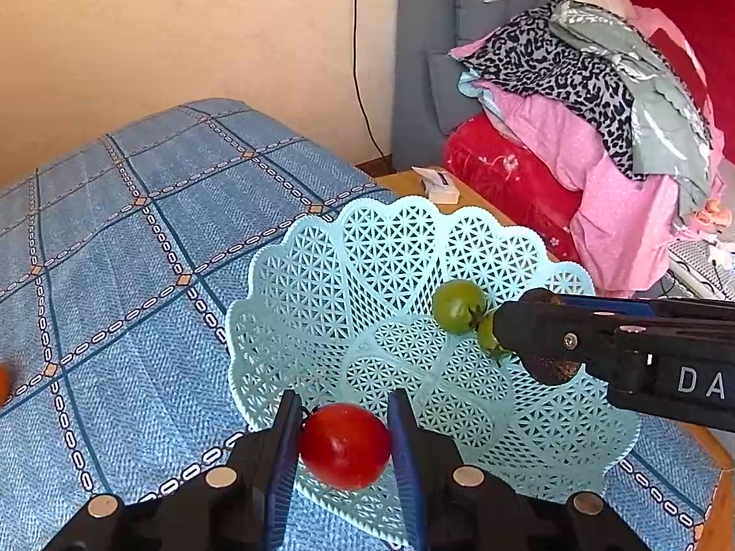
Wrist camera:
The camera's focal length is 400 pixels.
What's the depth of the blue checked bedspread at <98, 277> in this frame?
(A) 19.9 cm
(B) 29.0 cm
B
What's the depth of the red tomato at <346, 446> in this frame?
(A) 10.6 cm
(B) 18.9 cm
A
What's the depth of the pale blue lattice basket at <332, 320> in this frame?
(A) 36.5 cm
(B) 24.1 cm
B
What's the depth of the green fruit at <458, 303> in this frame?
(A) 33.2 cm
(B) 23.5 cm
B
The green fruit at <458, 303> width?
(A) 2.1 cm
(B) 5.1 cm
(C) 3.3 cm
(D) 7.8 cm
C
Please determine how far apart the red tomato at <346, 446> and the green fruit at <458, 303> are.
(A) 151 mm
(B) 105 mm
A
